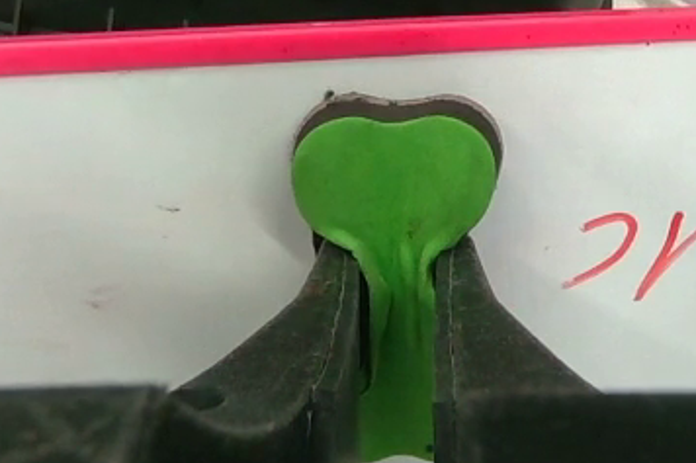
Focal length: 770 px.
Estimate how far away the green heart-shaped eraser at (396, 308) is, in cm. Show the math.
True size ~ 6.2 cm
Edges: (396, 102), (396, 456)
Size in the image = 456 - 102 = 354 px
Depth = focal length * true size / size in the image = 770 * 6.2 / 354 = 13.5 cm
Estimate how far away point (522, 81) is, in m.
0.141
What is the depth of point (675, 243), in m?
0.160
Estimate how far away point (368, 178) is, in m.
0.127
